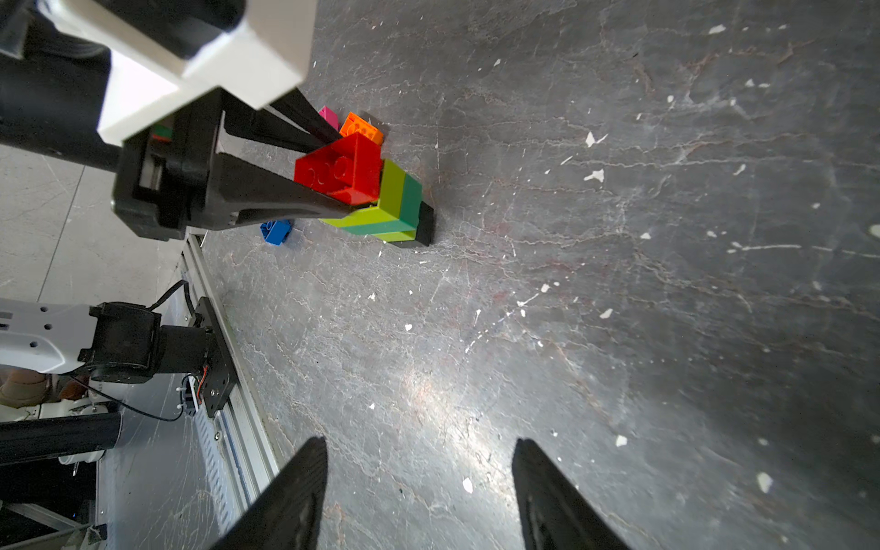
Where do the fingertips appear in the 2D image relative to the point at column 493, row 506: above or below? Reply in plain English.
The fingertips appear above the point at column 493, row 506 in the 2D image.

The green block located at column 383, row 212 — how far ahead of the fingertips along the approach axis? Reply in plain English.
Close to 12.9 centimetres.

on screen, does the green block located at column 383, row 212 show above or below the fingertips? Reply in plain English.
In the picture, the green block located at column 383, row 212 is above the fingertips.

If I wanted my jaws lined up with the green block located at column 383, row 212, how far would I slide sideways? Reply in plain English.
Best guess: 2.8 centimetres left.

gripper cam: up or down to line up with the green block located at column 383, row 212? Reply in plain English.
Go up to aim at the green block located at column 383, row 212.

